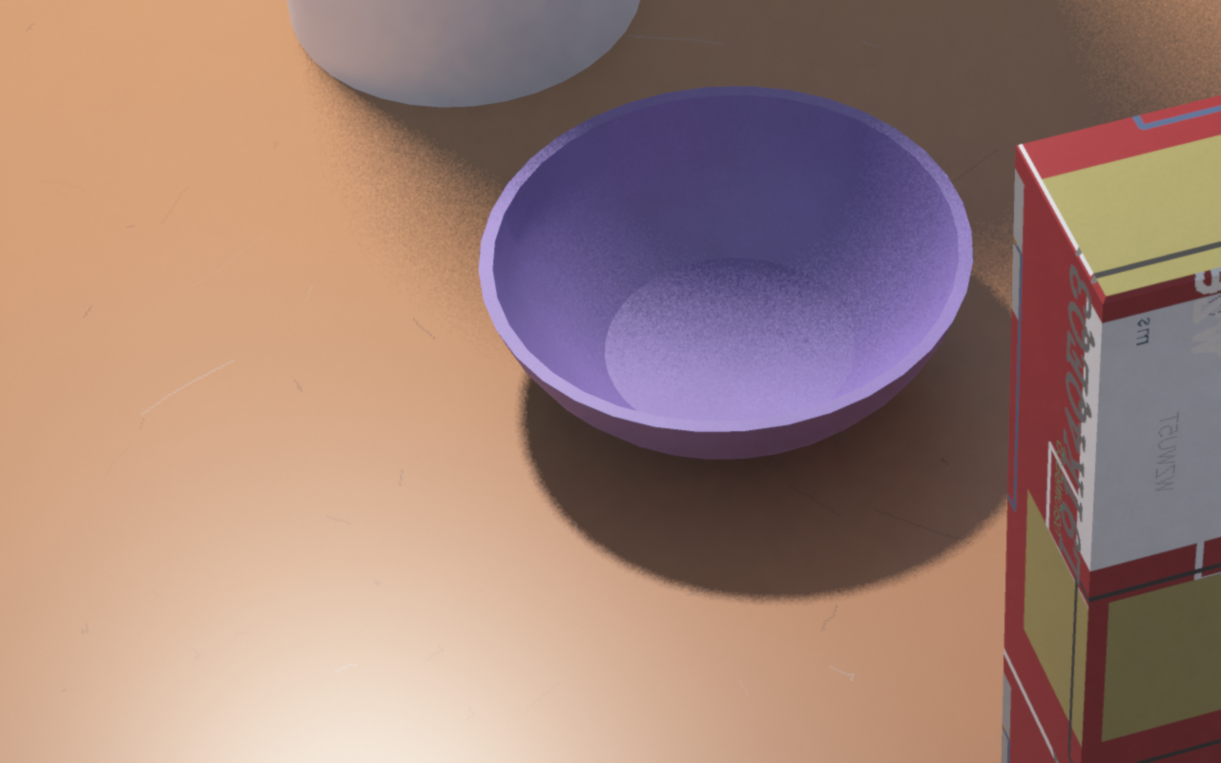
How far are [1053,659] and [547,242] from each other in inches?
8.36

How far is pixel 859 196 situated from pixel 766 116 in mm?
28

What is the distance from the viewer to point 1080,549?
62.4cm

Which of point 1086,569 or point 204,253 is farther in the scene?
point 204,253

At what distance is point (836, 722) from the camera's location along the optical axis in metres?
0.760

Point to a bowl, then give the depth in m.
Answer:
(726, 269), 0.846 m

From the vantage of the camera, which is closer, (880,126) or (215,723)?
(215,723)

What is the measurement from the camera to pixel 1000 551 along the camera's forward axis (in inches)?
31.04

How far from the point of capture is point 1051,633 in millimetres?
656

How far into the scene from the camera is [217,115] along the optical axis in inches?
35.38

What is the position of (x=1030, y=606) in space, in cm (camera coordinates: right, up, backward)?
(7.5, -4.0, -66.6)

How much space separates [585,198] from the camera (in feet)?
2.760

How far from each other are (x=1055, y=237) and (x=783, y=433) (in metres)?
0.189

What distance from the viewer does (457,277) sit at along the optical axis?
2.806ft

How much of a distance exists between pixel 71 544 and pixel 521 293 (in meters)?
0.112

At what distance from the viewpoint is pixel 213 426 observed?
2.715 ft

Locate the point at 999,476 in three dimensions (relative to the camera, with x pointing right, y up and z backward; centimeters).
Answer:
(8.3, -2.0, -80.3)

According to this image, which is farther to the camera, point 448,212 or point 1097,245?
point 448,212
